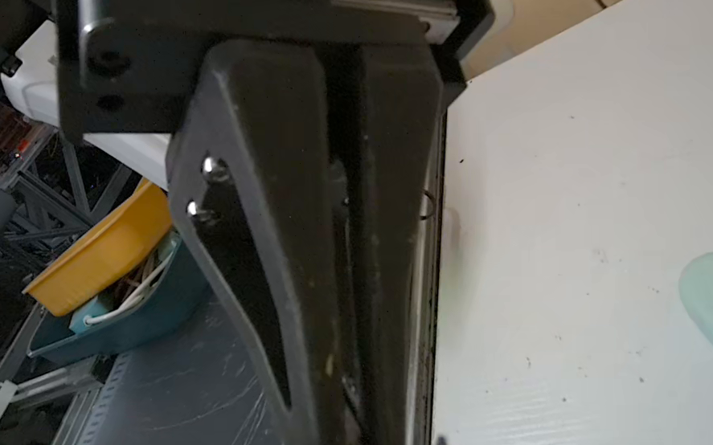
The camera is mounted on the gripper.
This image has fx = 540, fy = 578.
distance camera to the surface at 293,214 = 10.4 centimeters
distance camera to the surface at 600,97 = 45.4 centimeters
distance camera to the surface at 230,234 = 14.1 centimeters
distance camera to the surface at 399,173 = 11.5 centimeters
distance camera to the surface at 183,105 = 12.4 centimeters
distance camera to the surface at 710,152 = 36.8 centimeters
